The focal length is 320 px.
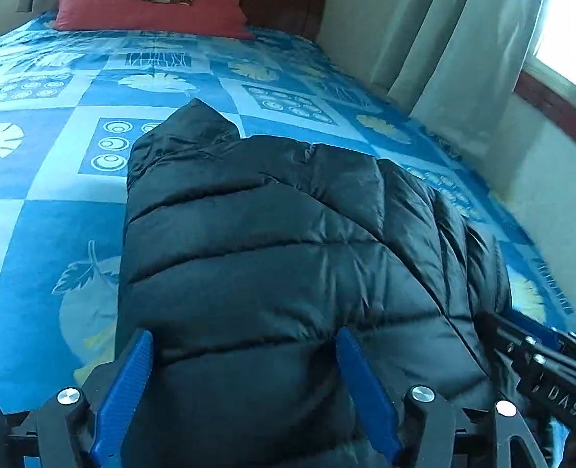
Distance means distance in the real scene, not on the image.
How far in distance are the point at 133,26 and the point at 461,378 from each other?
1.26 metres

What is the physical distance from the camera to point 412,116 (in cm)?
68.9

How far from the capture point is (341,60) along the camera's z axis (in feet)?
4.13

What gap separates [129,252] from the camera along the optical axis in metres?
0.14

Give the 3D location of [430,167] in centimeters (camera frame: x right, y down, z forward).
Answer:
(29.6, -13.8, 59.1)

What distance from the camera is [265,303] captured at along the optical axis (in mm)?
118

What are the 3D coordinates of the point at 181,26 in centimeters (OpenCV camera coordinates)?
(-36.6, -78.6, 93.6)

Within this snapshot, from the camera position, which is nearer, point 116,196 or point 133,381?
point 133,381

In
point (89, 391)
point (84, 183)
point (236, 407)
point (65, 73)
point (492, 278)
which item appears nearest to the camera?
point (89, 391)

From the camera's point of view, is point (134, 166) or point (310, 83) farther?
point (310, 83)

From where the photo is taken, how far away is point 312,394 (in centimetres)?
10.3

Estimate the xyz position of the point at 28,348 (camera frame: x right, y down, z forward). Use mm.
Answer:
(-155, 69, 132)

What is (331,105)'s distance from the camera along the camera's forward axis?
0.67 m

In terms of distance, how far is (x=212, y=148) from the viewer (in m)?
0.19

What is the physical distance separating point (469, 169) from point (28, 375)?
85.5 cm

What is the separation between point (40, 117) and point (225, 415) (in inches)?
16.80

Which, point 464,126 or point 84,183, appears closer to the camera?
point 84,183

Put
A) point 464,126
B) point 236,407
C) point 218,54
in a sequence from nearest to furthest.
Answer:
point 236,407 → point 464,126 → point 218,54

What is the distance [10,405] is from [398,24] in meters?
1.09

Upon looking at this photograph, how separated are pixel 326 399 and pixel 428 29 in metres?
0.88

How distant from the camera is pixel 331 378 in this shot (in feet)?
0.36

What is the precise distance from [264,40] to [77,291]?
4.325 ft

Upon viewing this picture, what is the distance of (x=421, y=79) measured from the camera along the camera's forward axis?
70.6cm
